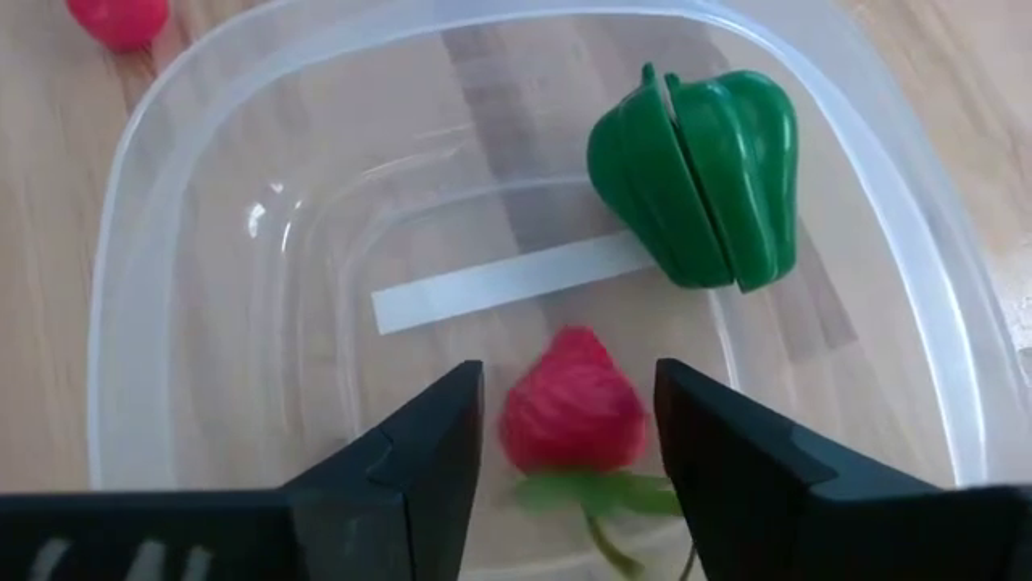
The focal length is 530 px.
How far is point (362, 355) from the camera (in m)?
0.139
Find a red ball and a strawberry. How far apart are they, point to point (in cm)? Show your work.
Red ball: at (123, 31), depth ≈ 14.7 cm
Strawberry: at (574, 418), depth ≈ 11.2 cm
Gap in the image plane ≈ 16.1 cm
Depth gap = 14.7 - 11.2 = 3.5 cm
Total distance = √(gap in the image plane² + depth gap²) = √(16.1² + 3.5²) = 16.5 cm
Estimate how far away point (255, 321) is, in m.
0.139
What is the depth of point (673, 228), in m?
0.117
